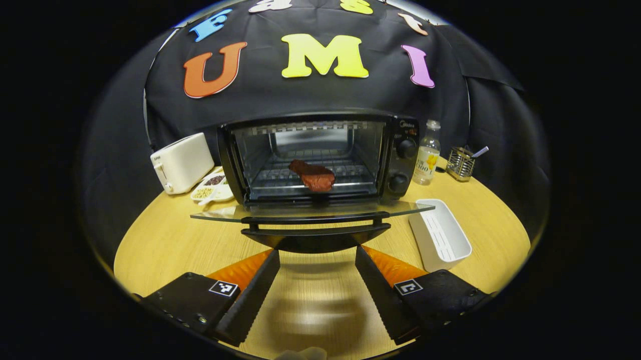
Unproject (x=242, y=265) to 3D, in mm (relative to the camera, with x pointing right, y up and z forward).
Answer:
(-60, -74, 101)

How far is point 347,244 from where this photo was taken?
12.5 cm

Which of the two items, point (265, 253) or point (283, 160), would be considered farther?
point (283, 160)

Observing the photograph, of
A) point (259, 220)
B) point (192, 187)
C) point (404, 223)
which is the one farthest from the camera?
point (192, 187)

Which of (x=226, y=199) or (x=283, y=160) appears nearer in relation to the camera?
(x=226, y=199)

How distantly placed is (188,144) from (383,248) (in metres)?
0.558

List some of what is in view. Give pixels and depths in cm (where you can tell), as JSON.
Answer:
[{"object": "black electric oven", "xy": [315, 155], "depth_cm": 41.9}, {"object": "white toaster", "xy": [183, 163], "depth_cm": 32.3}, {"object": "wire holder", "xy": [460, 163]}, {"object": "drink bottle", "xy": [425, 160], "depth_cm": 30.9}, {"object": "white tub", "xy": [440, 235], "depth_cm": 19.6}]

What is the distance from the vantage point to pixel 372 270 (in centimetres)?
9.5

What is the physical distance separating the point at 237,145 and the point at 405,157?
0.267 m

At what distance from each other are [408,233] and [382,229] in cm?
14.9

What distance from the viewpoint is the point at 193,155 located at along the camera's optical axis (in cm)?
37.0

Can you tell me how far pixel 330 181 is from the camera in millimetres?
268

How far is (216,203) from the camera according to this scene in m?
0.317

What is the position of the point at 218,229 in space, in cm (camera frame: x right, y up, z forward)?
(-18.7, -9.7, 24.4)

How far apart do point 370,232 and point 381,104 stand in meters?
0.590

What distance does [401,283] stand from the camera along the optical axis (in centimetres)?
6.7

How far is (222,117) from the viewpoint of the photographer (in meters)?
0.465

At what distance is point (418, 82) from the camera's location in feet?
1.498
